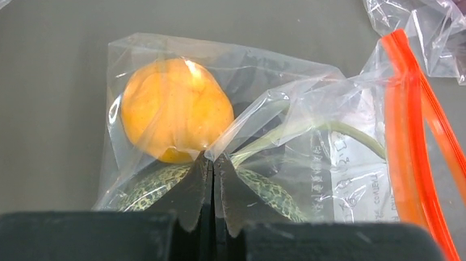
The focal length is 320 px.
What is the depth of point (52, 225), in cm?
3.4
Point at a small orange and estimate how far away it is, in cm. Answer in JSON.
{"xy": [176, 107], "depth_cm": 19.0}
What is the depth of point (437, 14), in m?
0.282
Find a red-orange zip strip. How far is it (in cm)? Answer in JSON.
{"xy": [407, 85], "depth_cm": 15.9}
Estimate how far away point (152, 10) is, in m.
0.256
